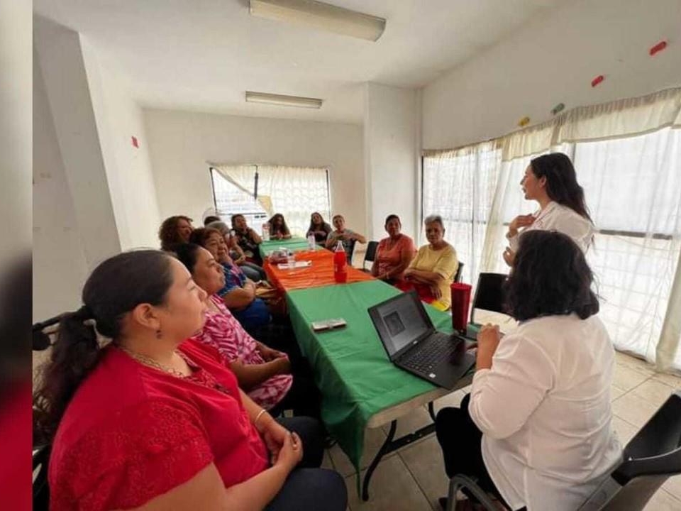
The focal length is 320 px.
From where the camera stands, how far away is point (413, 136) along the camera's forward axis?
4419 mm

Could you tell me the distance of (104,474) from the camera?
2.29 feet

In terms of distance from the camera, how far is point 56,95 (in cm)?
313

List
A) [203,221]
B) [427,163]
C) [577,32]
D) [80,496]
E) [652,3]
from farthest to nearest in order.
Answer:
[203,221]
[427,163]
[577,32]
[652,3]
[80,496]

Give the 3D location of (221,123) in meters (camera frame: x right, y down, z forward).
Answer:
(-1.98, -2.28, 5.85)

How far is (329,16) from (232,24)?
34.1 inches

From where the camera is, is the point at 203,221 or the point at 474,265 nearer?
the point at 474,265

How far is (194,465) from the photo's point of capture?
0.74 meters

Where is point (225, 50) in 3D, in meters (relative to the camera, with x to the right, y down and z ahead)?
(-1.10, -2.02, 3.34)

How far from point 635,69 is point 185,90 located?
4937 millimetres

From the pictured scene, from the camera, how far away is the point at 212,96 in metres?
4.84

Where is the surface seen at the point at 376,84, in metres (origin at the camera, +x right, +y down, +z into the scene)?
(0.50, -2.20, 4.12)

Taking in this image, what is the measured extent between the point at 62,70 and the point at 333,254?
2849 mm

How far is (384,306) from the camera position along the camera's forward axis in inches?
53.1

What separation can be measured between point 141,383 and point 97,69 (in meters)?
3.89

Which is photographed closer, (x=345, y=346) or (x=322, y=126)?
(x=345, y=346)

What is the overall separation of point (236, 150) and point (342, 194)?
2095 mm

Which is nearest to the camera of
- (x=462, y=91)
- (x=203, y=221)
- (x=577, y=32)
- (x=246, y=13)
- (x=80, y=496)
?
(x=80, y=496)

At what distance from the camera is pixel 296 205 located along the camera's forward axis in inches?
252

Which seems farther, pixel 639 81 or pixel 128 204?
pixel 128 204

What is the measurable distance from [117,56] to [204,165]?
238cm

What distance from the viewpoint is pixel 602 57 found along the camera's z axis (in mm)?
2119

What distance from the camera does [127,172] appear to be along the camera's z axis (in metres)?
4.08
